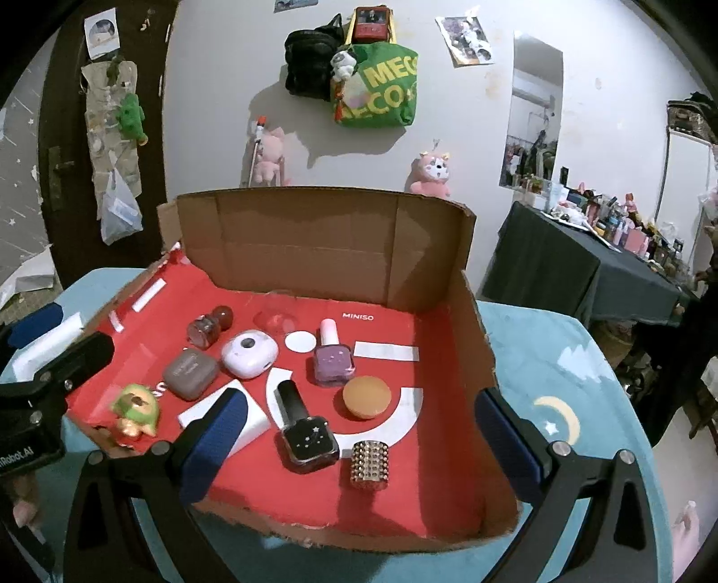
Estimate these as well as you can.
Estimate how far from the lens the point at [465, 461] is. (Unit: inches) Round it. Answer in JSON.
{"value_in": 6}

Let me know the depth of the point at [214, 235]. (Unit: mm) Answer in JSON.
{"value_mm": 303}

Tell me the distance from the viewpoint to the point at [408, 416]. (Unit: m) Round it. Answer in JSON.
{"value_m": 0.21}

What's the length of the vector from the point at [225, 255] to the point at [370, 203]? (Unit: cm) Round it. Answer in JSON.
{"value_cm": 19}

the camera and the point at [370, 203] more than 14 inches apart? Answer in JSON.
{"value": false}

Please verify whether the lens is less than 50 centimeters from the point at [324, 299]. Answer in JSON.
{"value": true}

